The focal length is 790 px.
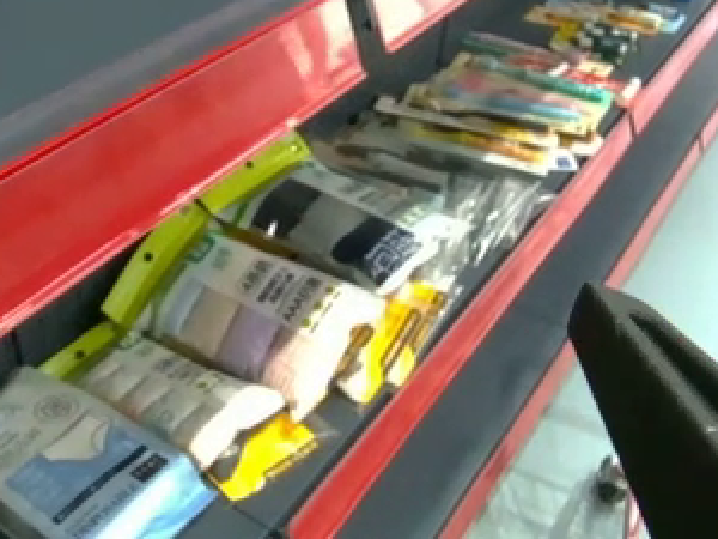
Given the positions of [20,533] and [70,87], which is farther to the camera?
[20,533]

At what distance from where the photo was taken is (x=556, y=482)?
53.23 inches

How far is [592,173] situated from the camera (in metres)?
1.12

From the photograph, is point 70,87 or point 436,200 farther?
point 436,200

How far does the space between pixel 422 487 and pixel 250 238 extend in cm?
51.9

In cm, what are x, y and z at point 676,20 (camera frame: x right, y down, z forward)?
(52.7, -42.0, 150.0)

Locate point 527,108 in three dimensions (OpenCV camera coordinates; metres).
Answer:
(0.220, -0.214, 1.148)

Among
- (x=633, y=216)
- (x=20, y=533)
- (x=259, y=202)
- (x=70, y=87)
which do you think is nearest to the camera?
(x=70, y=87)

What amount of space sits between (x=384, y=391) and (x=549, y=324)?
0.76 m

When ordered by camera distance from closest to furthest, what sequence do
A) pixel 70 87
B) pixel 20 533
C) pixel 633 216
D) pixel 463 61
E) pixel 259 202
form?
pixel 70 87
pixel 20 533
pixel 259 202
pixel 463 61
pixel 633 216

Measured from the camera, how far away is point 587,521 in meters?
1.30

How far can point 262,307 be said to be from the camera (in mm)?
721

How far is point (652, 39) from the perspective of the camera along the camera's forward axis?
4.691 ft

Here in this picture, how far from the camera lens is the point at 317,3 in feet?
1.07

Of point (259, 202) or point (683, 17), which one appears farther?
point (683, 17)

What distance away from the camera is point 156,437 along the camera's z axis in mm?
624

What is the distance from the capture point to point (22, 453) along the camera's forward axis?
59.8 cm

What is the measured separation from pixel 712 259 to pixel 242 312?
4.686 ft

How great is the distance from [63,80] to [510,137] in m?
0.90

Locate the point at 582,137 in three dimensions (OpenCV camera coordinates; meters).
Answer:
(0.289, -0.172, 1.138)

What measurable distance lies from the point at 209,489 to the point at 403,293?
0.26 meters

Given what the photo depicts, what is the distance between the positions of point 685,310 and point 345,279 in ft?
3.84

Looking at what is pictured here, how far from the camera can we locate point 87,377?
0.70 metres
